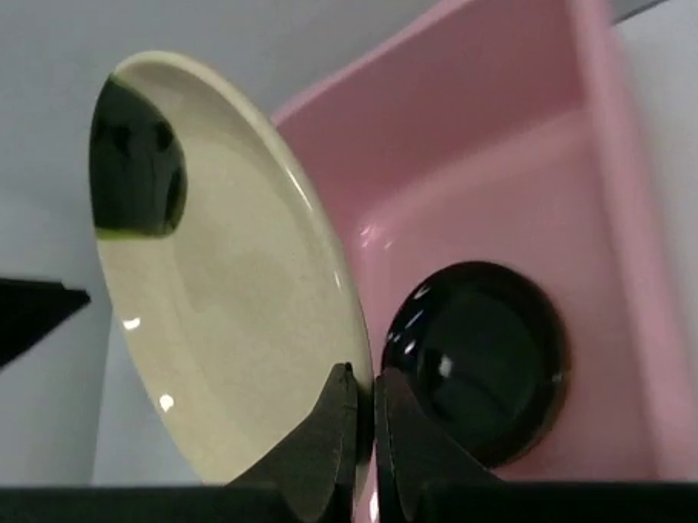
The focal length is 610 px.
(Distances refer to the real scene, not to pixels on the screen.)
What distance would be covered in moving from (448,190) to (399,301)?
0.104 m

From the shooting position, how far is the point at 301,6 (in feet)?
1.721

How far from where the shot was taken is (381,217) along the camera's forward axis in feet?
1.843

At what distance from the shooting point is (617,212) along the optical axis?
28.2cm

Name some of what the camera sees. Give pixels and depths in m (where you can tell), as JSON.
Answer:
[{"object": "black plate", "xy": [483, 361], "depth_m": 0.415}, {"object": "cream plate", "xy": [230, 315]}]

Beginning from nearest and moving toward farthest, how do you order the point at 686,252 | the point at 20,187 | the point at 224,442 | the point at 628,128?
the point at 224,442, the point at 628,128, the point at 686,252, the point at 20,187

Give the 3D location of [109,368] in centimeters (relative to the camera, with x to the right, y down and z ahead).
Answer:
(-34.2, 15.4, 87.2)

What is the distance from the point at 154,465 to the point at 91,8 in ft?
1.641

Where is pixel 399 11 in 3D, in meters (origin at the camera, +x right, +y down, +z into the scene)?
(0.044, -0.215, 0.528)

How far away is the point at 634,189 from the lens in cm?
28.8

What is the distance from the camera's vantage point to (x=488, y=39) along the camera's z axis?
0.389 metres

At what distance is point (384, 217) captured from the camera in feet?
1.840

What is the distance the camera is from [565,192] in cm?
44.5

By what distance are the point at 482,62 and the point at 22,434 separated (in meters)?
0.811

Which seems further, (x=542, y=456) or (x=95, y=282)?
(x=95, y=282)

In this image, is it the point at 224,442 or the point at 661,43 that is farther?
the point at 661,43

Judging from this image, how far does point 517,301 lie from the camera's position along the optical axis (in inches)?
16.29

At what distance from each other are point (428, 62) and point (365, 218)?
19.1cm
